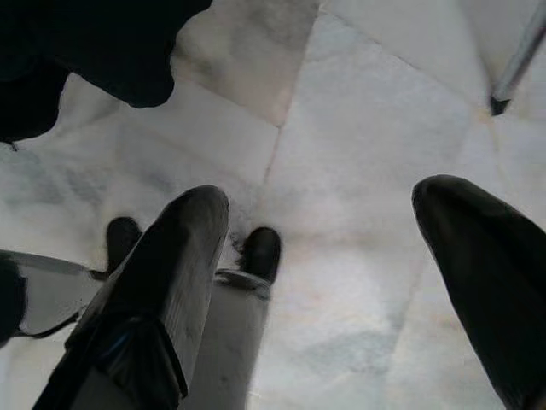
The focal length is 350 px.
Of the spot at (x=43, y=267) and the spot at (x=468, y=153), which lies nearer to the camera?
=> spot at (x=43, y=267)
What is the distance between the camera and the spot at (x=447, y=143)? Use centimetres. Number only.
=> 60.5
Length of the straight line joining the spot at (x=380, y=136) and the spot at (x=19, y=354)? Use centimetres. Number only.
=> 78.5
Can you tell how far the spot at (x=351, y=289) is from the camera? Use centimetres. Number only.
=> 62.2
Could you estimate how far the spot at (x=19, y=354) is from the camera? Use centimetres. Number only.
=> 64.9
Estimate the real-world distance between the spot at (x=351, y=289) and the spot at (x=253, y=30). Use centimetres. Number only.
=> 49.6
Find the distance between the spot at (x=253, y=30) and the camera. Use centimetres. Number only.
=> 60.4
